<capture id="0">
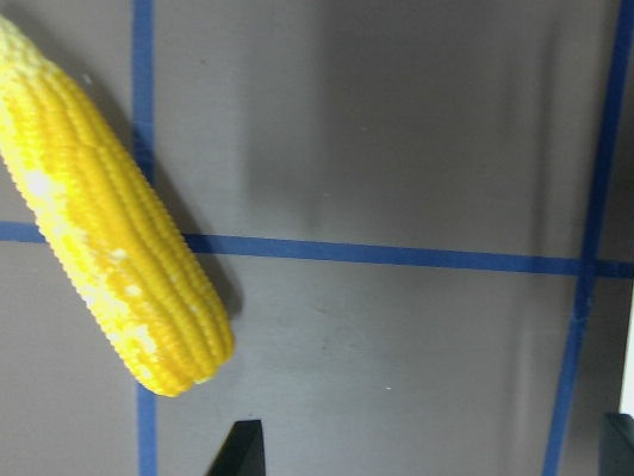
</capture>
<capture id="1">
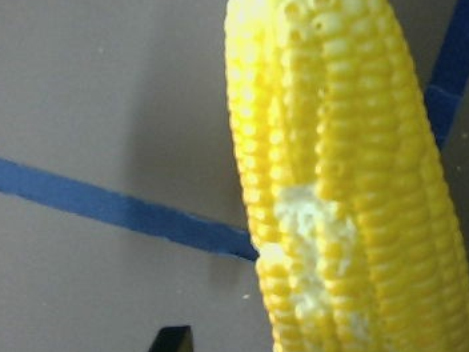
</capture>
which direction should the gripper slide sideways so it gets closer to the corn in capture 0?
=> left
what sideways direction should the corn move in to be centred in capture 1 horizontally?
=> left
